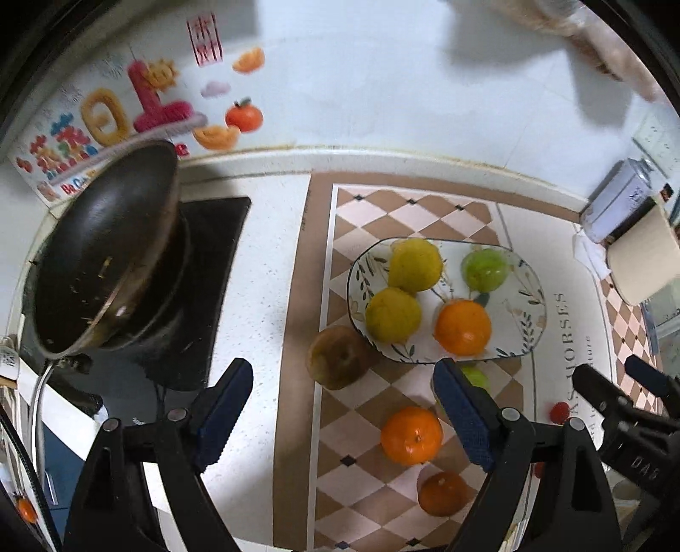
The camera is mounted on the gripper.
| the black stove depth | 0.347 metres. |
| which farther the green apple vs the brown fruit | The green apple. |
| object width the brown fruit | 0.062 metres. |
| distance camera to the darker orange | 0.178 metres. |
| depth at the leaf-patterned plate | 0.282 metres. |
